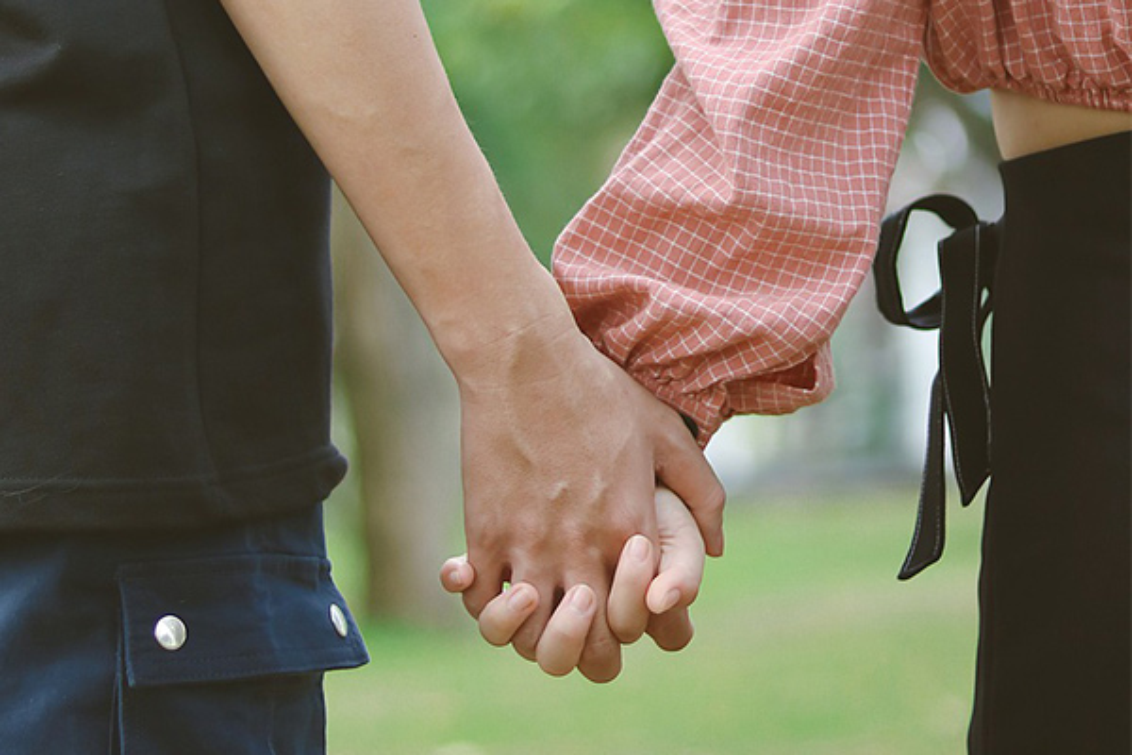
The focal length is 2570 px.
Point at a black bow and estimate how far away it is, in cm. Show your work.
Pixel: (953, 357)
Endpoints: (942, 553), (946, 195)
Size in pixels = sqrt((946 - 942)^2 + (553 - 195)^2) = 358 px
Real size ≈ 16.5 cm
Distance = focal length * real size / size in pixels = 2570 * 16.5 / 358 = 118.4 cm
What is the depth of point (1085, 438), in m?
1.086
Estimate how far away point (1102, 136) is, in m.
1.090
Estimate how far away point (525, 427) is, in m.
1.059
